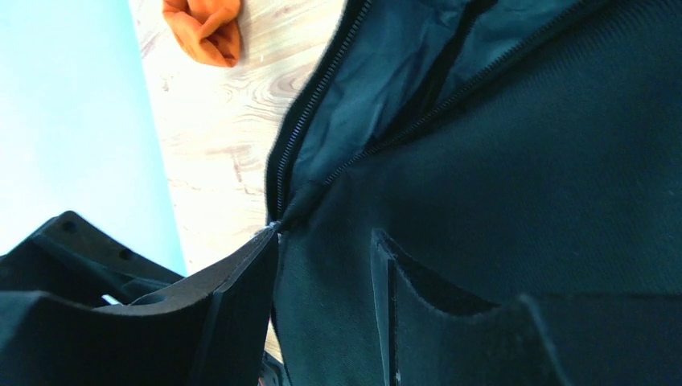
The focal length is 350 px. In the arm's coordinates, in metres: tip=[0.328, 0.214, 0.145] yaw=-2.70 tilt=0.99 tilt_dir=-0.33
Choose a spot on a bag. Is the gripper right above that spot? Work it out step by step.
Bag: pixel (474, 165)
Going straight down, the gripper lands at: (345, 229)
Gap right in the image ≈ 0.048 m
Gap up in the image ≈ 0.034 m
Image right, in the arm's axes = (cos(yaw), sin(yaw)) = (cos(-2.70), sin(-2.70)) = (-0.904, -0.427)
Image up, in the arm's axes = (-sin(yaw), cos(yaw)) = (0.427, -0.904)
Move = gap right × image right + gap up × image up = 0.048 × (-0.904, -0.427) + 0.034 × (0.427, -0.904) = (-0.029, -0.051) m
Goal = tip + move = (0.328, 0.214) + (-0.029, -0.051) = (0.299, 0.163) m
Length of the move = √((-0.029)² + (-0.051)²) = 0.059 m
Lined up (within 0.02 m)? 0.059 ≥ 0.02, so no
